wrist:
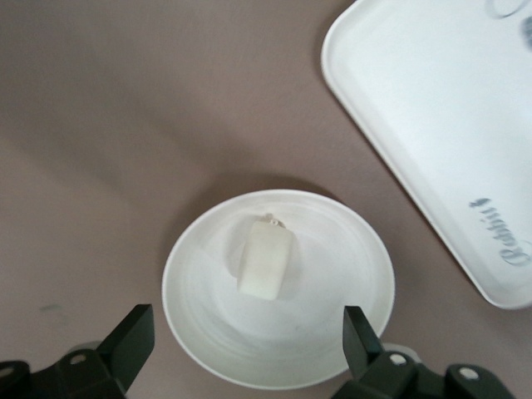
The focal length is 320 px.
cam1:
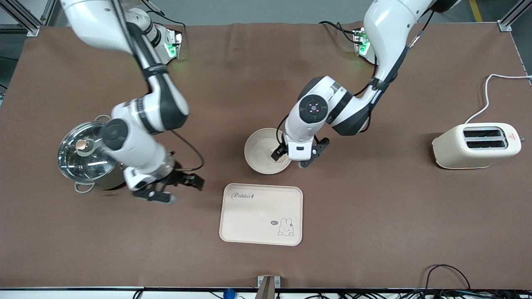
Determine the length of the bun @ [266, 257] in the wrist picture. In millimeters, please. Best guess, 63 mm.
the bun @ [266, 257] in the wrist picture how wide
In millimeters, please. Around 37 mm, I'd say.
